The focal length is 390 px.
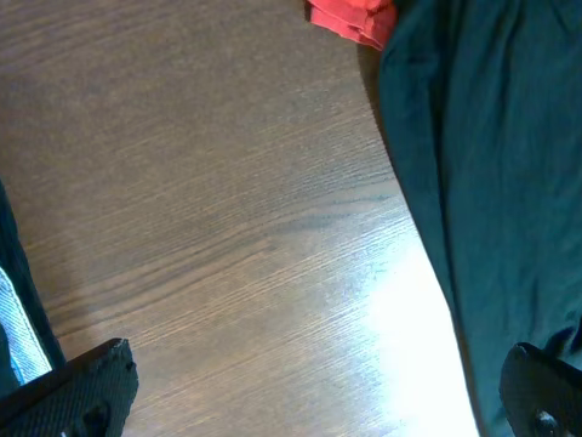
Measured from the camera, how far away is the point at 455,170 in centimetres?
29.3

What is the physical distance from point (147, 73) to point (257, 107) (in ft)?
0.245

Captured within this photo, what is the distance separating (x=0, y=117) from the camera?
0.844ft

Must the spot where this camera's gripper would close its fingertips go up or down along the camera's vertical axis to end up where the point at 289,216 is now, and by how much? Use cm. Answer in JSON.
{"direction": "up", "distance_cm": 3.6}

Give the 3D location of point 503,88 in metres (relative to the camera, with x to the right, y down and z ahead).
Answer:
(0.161, -0.099, 0.285)

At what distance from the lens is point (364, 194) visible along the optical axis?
299 millimetres

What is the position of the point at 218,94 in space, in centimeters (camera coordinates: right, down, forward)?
(-4.9, -8.5, 27.3)

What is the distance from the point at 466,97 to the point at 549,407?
25.6 centimetres

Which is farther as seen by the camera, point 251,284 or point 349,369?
point 349,369

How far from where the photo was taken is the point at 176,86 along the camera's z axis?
26.8cm

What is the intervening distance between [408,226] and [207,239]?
154mm

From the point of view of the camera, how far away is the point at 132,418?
11.87 inches

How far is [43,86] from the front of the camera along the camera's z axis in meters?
0.257

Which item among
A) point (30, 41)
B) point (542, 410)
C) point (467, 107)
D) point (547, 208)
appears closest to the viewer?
point (542, 410)

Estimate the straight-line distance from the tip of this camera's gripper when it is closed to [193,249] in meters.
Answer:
0.207

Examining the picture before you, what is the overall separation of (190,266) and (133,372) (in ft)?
0.628

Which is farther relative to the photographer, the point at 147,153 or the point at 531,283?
the point at 531,283

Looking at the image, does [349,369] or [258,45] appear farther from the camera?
[349,369]

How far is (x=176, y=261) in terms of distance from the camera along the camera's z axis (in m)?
0.287

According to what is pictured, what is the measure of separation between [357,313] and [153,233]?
16.6 centimetres

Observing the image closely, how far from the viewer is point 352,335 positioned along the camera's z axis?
317 millimetres

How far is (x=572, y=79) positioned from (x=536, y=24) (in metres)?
0.054

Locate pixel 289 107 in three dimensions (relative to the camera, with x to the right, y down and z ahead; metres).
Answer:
(-0.001, -0.079, 0.281)

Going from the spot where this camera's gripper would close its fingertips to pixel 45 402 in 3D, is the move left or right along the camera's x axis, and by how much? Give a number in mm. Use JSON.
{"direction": "left", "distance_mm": 47}

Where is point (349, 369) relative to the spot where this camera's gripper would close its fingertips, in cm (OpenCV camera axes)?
(4.2, 9.0, 22.7)

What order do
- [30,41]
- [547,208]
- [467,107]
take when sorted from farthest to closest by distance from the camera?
[547,208] > [467,107] > [30,41]

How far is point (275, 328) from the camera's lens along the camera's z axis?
1.005ft
